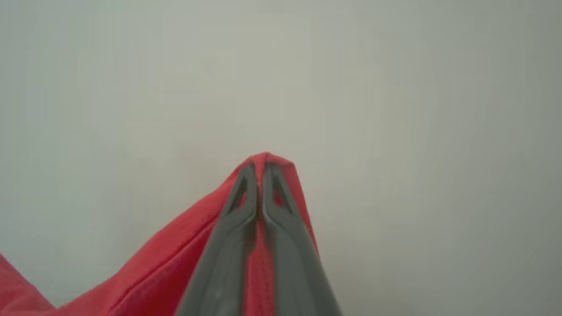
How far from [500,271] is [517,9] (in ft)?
0.96

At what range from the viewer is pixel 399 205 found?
0.37 meters

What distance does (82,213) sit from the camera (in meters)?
0.65

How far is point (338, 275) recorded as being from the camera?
0.46 meters

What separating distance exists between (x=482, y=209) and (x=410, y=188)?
80mm

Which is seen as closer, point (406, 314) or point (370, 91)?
point (370, 91)

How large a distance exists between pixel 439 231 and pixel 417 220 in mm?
27

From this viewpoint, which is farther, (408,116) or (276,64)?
(276,64)

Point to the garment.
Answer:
(147, 292)

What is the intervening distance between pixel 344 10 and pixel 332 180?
0.774ft

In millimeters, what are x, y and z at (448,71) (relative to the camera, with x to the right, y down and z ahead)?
(180, -94, 302)

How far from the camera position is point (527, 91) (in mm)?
284

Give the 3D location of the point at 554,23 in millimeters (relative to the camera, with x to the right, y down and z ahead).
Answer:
(268, -132, 266)

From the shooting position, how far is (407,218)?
0.37m

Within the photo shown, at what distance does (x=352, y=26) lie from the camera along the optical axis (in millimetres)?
369

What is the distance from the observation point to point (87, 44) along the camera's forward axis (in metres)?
0.53

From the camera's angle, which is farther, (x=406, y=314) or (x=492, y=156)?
(x=406, y=314)

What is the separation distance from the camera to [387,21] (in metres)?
0.34
